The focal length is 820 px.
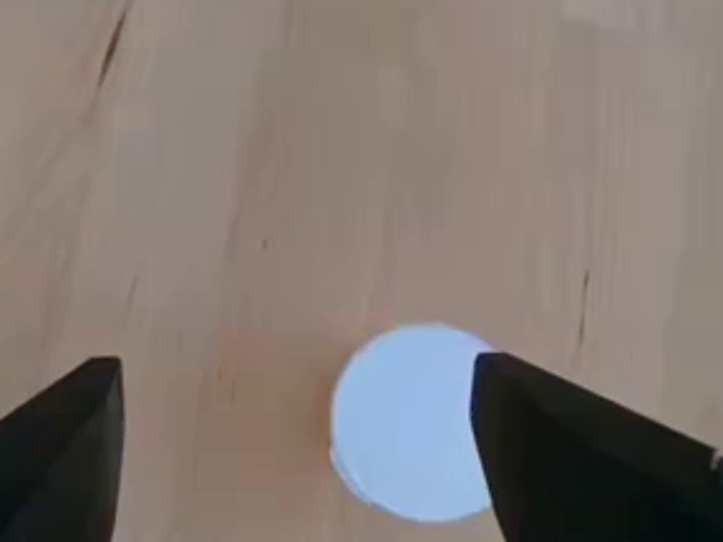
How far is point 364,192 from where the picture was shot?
262mm

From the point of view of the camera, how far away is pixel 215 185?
0.840 ft

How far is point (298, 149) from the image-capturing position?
261mm

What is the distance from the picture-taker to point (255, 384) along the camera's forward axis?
24.9 cm

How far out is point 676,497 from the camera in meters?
0.073

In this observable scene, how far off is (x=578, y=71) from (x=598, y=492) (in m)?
0.216

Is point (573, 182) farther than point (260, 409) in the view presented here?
Yes

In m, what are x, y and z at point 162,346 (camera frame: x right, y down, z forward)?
(-0.062, 0.023, 0.247)

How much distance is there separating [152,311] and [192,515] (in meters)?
0.063

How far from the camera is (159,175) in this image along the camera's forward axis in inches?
10.00

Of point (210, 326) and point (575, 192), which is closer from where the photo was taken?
point (210, 326)

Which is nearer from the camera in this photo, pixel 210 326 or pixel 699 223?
pixel 210 326

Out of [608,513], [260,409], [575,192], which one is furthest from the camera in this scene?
[575,192]

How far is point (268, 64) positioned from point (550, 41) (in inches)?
3.66

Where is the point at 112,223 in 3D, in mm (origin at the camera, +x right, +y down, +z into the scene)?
(-79, -15, 250)

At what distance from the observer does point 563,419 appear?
90 mm

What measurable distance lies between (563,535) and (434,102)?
196mm

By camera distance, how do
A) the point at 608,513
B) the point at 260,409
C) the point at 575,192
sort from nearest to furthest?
1. the point at 608,513
2. the point at 260,409
3. the point at 575,192

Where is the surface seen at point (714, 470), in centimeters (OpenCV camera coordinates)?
(3.0, 1.7, 7.6)

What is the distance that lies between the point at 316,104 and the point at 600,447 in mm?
198

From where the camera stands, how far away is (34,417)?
8.0 centimetres

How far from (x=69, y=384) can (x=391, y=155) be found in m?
0.187

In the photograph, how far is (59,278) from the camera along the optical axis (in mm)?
245
